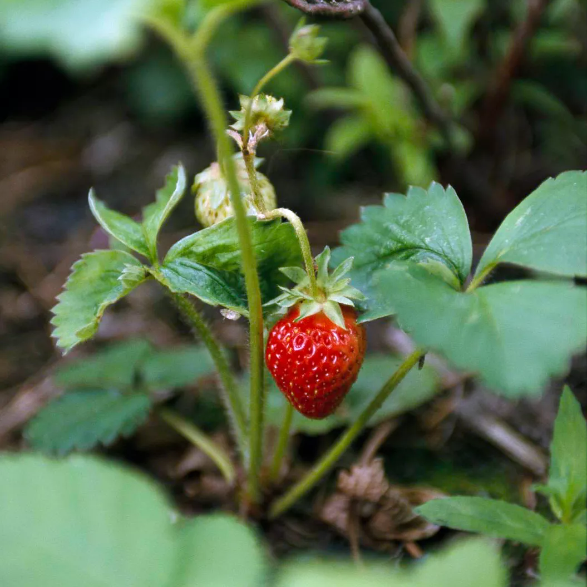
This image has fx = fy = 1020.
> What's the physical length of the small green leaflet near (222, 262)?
about 2.6 cm
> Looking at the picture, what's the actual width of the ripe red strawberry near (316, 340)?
about 1.7 cm
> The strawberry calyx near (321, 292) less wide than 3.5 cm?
yep
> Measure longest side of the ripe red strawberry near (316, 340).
about 3.1 cm
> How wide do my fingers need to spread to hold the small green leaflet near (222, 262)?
about 1.8 cm
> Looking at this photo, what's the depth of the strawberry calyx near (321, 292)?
about 18.4 cm
